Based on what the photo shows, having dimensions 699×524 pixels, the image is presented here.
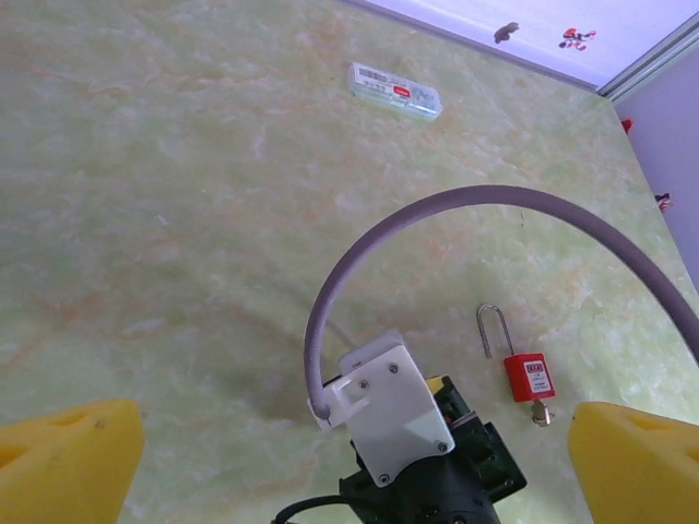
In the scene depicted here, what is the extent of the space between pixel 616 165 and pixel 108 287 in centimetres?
78.6

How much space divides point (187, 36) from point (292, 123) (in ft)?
0.446

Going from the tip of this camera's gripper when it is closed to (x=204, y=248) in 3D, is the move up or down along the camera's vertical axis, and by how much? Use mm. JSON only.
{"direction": "up", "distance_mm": 41}

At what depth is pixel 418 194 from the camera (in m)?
0.489

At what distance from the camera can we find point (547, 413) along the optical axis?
425 mm

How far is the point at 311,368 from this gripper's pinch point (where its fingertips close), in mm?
147

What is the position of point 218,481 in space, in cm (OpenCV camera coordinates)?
(-9.0, 15.2, 29.3)

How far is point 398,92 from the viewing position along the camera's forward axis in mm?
518

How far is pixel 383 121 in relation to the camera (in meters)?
0.513

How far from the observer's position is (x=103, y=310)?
0.993ft

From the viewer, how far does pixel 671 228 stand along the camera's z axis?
0.766 meters

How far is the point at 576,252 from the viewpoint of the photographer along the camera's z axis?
22.90 inches

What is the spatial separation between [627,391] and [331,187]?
0.434 m

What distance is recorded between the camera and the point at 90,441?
7.8 centimetres

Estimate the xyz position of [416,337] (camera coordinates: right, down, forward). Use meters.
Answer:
(0.064, 0.073, 0.412)

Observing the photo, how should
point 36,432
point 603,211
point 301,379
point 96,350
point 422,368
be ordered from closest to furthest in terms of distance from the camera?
1. point 36,432
2. point 96,350
3. point 301,379
4. point 422,368
5. point 603,211

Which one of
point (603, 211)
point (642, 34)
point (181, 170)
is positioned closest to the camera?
point (181, 170)

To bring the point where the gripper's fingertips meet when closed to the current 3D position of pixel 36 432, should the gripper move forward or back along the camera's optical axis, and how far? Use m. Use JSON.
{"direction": "back", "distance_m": 0.021}

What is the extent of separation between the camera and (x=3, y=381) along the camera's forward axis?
0.263 m

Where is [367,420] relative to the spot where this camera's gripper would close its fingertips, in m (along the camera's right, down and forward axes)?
(0.009, 0.060, 0.147)

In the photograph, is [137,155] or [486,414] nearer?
[137,155]

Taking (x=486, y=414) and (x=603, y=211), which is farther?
(x=603, y=211)

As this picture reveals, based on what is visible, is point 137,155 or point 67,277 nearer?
point 67,277

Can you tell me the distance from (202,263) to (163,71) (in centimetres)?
19.8

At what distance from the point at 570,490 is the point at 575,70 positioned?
0.724 metres

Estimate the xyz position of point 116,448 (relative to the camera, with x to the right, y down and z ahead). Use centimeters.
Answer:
(-4.7, 3.8, 8.6)

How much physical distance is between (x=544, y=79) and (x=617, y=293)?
0.394 metres
